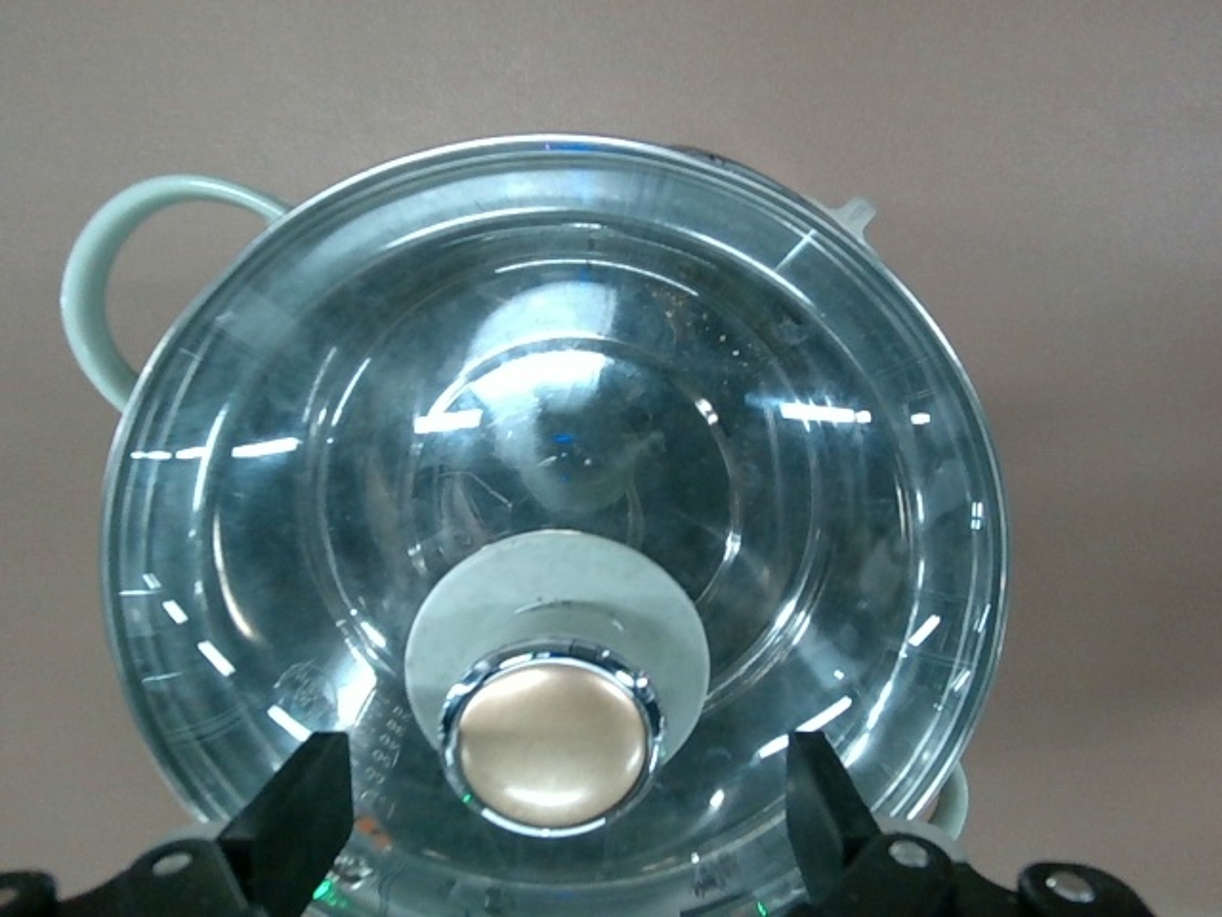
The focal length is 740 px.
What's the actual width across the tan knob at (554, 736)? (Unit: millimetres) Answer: Around 38 mm.
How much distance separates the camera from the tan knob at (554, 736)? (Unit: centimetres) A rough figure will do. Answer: Around 15 cm.
